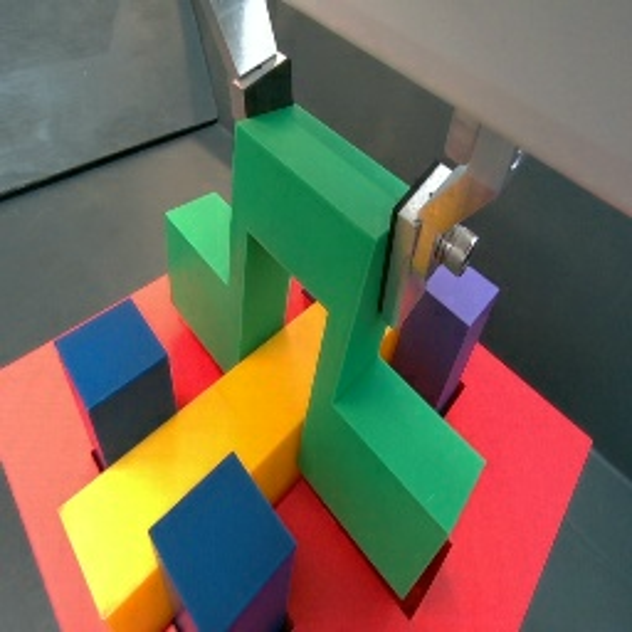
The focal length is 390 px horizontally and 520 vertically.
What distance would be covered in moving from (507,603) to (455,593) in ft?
0.07

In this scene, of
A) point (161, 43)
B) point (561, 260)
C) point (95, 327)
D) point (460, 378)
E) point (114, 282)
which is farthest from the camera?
point (161, 43)

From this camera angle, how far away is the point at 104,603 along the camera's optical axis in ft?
0.39

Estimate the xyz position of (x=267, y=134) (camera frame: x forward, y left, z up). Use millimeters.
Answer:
(145, 16, 51)

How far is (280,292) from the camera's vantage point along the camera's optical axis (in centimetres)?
20.2

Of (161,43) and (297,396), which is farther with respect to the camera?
(161,43)

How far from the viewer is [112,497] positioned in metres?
0.14

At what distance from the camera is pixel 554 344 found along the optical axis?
0.28 metres

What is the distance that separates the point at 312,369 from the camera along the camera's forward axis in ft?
0.59

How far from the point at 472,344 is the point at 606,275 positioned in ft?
0.42

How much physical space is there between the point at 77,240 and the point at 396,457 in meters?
0.31

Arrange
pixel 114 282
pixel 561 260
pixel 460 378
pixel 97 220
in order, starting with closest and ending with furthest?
1. pixel 460 378
2. pixel 561 260
3. pixel 114 282
4. pixel 97 220

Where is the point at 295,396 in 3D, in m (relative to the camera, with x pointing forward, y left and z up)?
(0.166, 0.006, -0.026)

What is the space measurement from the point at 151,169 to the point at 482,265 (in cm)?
33.4

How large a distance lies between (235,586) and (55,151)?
1.309ft

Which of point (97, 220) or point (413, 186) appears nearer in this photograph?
point (413, 186)

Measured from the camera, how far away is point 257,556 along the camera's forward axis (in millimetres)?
106

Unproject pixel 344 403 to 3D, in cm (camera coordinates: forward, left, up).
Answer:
(16.0, -1.5, -2.7)

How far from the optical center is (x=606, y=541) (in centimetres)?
23.6

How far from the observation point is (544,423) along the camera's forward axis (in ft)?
0.69

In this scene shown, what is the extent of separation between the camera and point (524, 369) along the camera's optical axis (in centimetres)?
29.4

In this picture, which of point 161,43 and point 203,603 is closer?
point 203,603

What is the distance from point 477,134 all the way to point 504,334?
0.753ft
